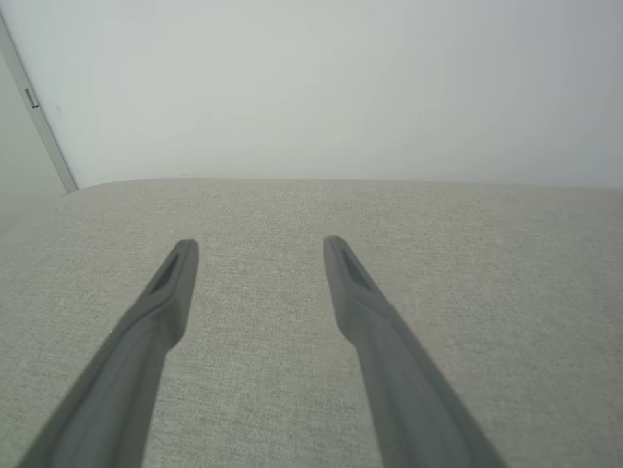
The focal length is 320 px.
Prompt: From the camera, how far is the point at (363, 216)?
A: 53 centimeters B: 130 centimeters C: 83 centimeters D: 34 centimeters
Response: D: 34 centimeters

Prompt: I'm trying to tell which is farther from the camera, the point at (324, 349) or the point at (61, 24).
A: the point at (61, 24) B: the point at (324, 349)
Response: A: the point at (61, 24)

Prompt: What's the distance to the point at (271, 304) from the camera position?
A: 14 centimeters B: 41 centimeters C: 24 centimeters D: 71 centimeters
Response: C: 24 centimeters

